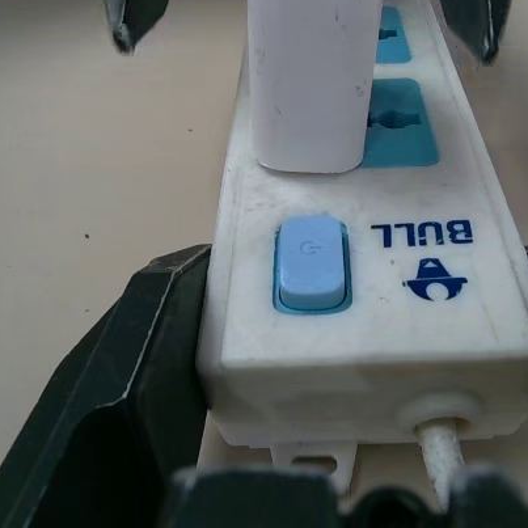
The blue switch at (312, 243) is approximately 1.1 centimeters in width.
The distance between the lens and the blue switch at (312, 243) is 8.8 centimeters.
